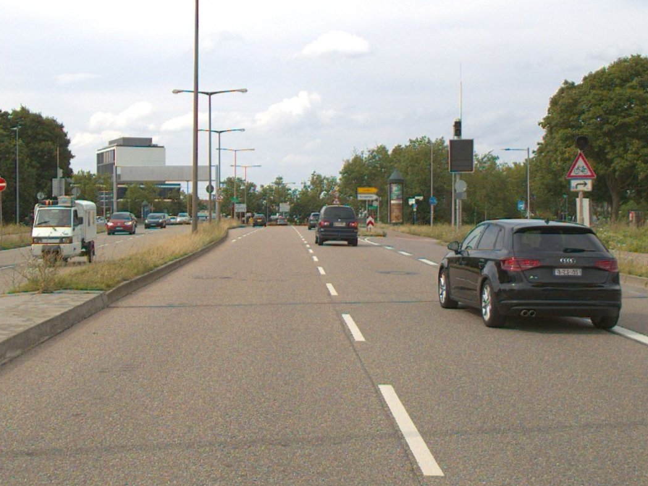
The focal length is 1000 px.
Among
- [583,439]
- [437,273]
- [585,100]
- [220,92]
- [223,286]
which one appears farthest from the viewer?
[220,92]

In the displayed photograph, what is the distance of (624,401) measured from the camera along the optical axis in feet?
27.6

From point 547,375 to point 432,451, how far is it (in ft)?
11.4

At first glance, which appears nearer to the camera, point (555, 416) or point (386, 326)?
point (555, 416)

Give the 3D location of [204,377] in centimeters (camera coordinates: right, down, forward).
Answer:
(-108, 115, 896)

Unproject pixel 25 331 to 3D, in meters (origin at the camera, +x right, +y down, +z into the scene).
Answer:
(-3.14, 0.89, 10.37)

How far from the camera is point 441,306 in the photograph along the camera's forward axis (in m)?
16.2

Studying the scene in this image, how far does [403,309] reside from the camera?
51.4ft

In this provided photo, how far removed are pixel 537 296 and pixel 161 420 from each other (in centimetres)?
657

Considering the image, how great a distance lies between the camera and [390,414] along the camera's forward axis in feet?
25.0

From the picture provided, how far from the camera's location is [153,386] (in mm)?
8570

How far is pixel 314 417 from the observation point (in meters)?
7.47

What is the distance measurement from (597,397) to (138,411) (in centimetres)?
385

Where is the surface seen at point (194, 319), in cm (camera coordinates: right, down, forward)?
(-177, 99, 1353)

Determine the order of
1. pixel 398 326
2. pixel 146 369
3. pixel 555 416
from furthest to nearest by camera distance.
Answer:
pixel 398 326
pixel 146 369
pixel 555 416

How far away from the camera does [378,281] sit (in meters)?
21.9

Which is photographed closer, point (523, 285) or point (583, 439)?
point (583, 439)

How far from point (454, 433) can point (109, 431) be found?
2.37 m

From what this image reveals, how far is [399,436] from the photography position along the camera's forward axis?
6.86m

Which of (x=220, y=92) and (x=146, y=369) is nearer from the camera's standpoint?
(x=146, y=369)

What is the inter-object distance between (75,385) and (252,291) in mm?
9915

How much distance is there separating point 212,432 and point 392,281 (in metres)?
15.1

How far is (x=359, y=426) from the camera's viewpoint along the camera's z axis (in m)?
7.17
